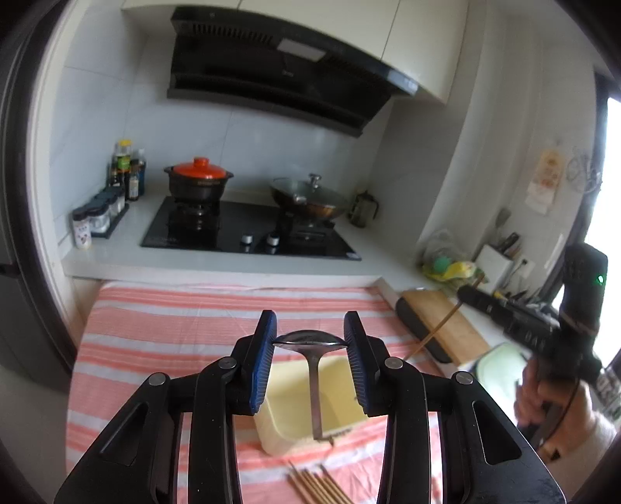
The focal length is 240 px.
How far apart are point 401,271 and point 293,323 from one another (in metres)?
0.528

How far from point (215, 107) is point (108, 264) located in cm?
75.5

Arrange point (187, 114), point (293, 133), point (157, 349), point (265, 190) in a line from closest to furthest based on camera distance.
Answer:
point (157, 349) → point (187, 114) → point (293, 133) → point (265, 190)

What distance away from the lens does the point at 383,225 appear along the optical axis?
1134 mm

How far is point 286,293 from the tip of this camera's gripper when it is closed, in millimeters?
560

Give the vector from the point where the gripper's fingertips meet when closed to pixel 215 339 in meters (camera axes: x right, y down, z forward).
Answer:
(-0.201, 0.143, 0.338)

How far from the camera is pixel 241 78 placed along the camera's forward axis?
0.676 m

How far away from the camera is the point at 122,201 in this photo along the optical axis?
658mm

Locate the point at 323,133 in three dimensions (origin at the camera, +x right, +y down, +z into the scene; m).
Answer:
(0.074, -0.594, 1.047)

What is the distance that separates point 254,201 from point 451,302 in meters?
0.959

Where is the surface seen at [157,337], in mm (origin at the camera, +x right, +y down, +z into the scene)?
(-317, 170, 412)

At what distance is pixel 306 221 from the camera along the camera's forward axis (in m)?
0.875

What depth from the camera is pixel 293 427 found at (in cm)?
34.8

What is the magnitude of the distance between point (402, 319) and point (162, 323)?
2.207 feet

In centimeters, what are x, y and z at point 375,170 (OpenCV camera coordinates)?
(35.8, -46.3, 119.7)

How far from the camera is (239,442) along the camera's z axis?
29.5 centimetres

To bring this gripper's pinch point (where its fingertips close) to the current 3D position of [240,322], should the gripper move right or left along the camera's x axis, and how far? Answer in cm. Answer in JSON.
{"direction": "left", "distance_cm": 15.9}

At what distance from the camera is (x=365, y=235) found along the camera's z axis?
112.8 centimetres

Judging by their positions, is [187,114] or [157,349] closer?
[157,349]

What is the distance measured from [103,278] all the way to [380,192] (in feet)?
3.977

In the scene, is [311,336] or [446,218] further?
[446,218]

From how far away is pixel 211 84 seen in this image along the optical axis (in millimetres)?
680

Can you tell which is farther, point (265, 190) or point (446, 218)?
point (265, 190)

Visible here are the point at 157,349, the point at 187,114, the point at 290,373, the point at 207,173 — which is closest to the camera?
the point at 290,373

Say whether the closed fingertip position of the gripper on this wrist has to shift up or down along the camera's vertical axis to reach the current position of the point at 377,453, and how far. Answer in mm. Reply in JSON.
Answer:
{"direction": "down", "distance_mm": 338}

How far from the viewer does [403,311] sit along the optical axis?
0.700m

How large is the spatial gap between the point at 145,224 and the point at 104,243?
6.83 inches
